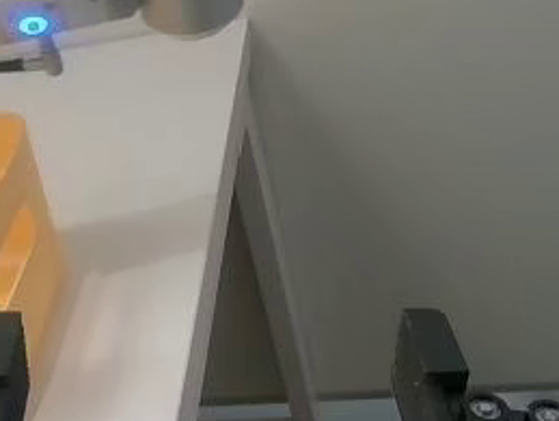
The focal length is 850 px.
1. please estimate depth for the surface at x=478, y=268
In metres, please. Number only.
1.086
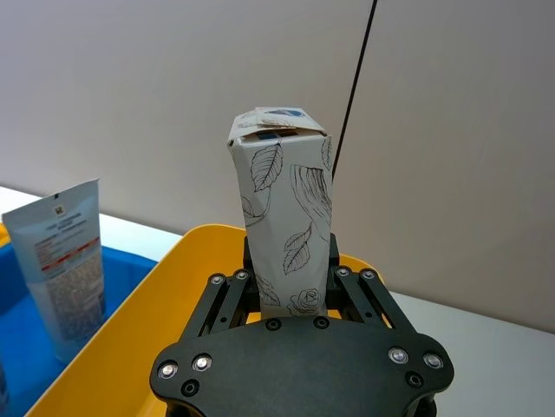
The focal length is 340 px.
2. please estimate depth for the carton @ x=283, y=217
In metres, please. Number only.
0.118
